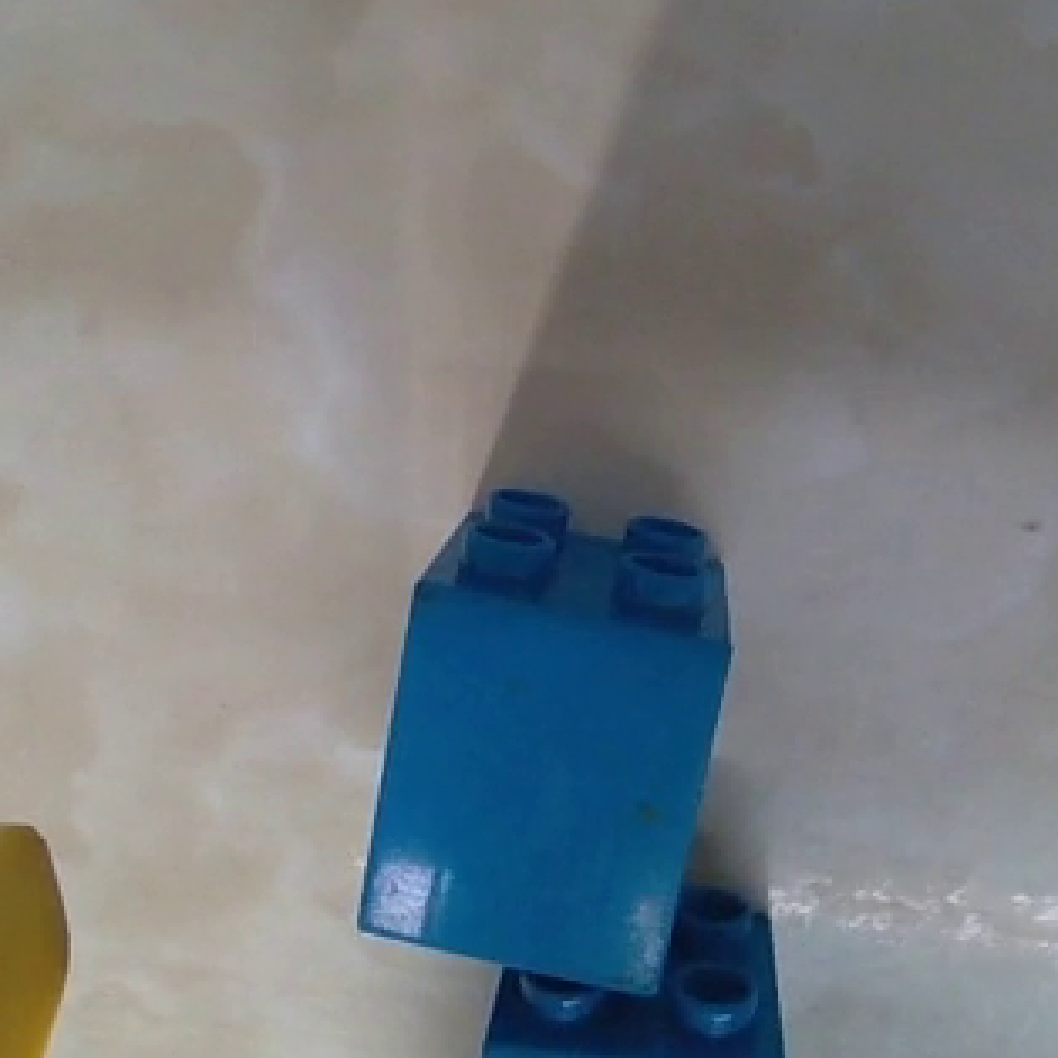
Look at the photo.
Operator: How far into the scene is the blue lego at column 567, row 651, counting from the camera (metres)?
Robot: 0.129 m from the camera.
Operator: Can the hand, opened 0.069 m, get around the blue lego at column 567, row 651?
Robot: yes
Operator: From end to end, how long is the blue lego at column 567, row 651 (metres)?
Robot: It's 0.046 m long.
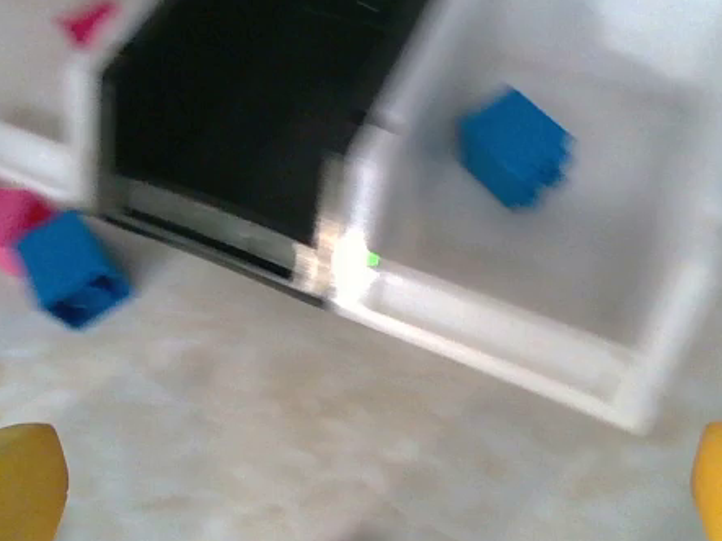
Operator: How far into the scene is the black container at column 248, row 83, counting from the camera (metres)?
Robot: 0.348 m from the camera.
Operator: Can the hand, opened 0.02 m, get around the blue brick at column 74, row 279?
Robot: no
Operator: From end to end, how long is the blue brick at column 74, row 279 (metres)?
Robot: It's 0.047 m long.
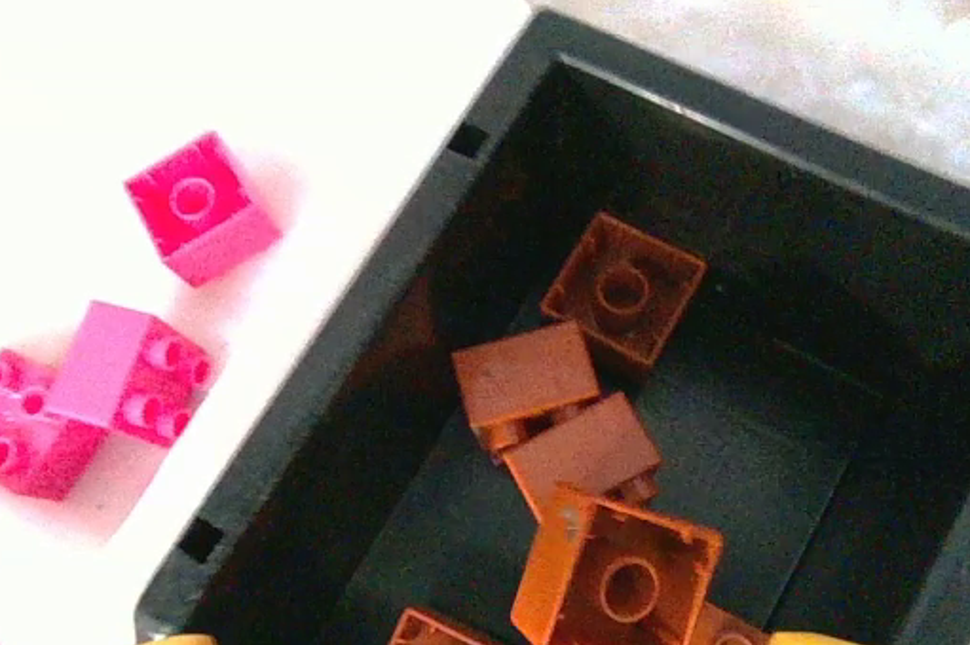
Operator: How far into the scene is the pink brick at column 4, row 431, counting from the camera (metres)?
Robot: 0.204 m from the camera.
Operator: Can the hand, opened 0.06 m, get around the pink lego at column 204, row 217?
Robot: yes
